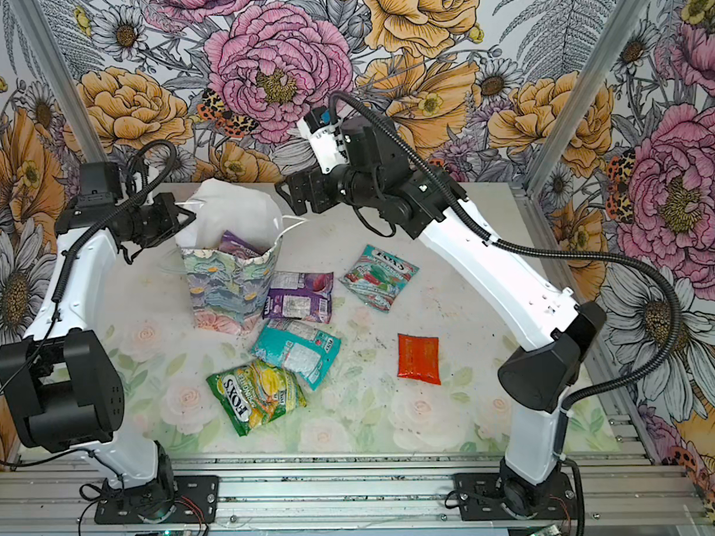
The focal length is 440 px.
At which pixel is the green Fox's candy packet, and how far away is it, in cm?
(260, 388), 84.5 cm
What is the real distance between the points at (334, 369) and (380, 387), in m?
0.097
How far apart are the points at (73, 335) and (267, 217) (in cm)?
50.4
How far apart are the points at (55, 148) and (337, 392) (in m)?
0.821
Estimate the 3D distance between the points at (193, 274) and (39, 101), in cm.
52.7
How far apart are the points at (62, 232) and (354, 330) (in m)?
0.611
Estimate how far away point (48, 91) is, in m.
0.984
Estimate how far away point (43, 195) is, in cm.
96.1
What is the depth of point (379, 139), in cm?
53.9
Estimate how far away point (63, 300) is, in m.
0.494
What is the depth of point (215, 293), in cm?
87.0
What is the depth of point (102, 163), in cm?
66.6
